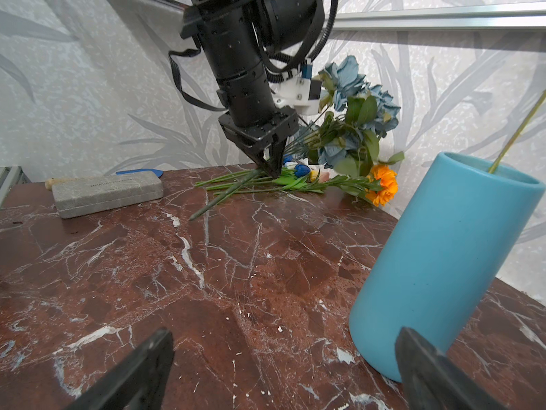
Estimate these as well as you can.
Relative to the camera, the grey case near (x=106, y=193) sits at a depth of 0.42m.
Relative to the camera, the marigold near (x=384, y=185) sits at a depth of 0.52m.
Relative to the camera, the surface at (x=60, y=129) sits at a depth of 0.53m.
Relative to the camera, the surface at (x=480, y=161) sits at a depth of 0.20m.
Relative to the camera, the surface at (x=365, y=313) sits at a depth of 0.25m.
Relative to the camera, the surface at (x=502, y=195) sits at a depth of 0.15m.
